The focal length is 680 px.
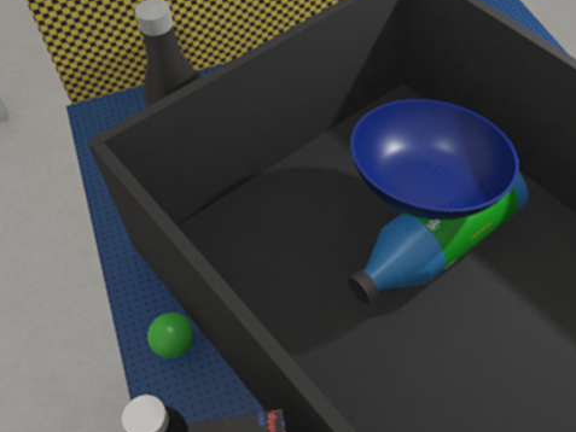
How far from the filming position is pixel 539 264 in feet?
2.277

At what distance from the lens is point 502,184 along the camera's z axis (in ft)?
2.080

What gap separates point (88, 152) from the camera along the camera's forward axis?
82.4cm

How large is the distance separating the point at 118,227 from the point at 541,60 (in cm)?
47.2

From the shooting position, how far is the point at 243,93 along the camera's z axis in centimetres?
67.7

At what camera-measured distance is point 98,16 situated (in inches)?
37.24

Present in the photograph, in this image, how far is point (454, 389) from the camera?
62.3 cm

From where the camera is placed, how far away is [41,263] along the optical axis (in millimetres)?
1733

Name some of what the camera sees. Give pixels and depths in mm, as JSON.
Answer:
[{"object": "ball", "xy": [170, 336], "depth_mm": 631}, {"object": "bowl", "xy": [434, 158], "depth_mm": 693}]

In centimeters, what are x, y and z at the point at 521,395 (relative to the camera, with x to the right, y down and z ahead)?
(21.2, 16.3, 61.6)

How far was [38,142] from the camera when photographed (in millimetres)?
1976

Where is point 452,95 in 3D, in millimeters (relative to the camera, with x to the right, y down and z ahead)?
(192, -140, 792)
